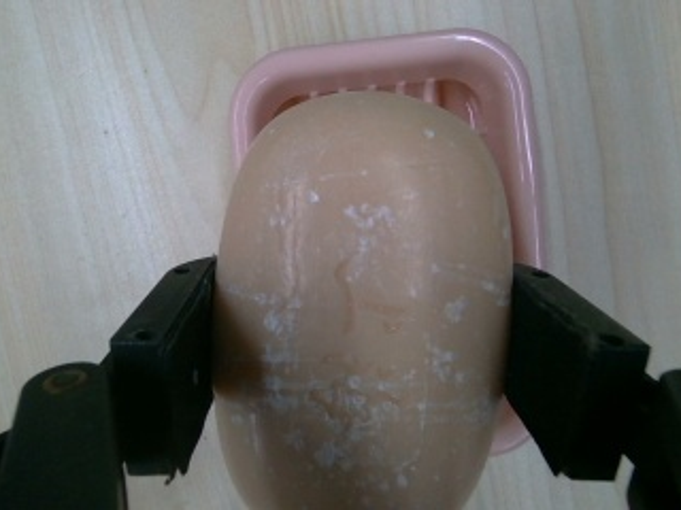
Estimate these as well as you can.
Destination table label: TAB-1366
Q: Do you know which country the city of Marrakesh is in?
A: Morocco
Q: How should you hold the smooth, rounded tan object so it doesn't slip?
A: Firmly and evenly from both sides
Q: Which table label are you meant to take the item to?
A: TAB-1366
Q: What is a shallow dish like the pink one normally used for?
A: It is normally used to hold small items.
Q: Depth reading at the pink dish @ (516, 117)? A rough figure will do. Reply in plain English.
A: Looks like 128 mm.
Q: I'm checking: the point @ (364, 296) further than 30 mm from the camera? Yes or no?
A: Yes.
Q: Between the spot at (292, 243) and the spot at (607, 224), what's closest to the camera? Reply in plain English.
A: The nearer one is the spot at (292, 243).
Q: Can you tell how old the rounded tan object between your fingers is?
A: No, I can't tell its age from the photo.
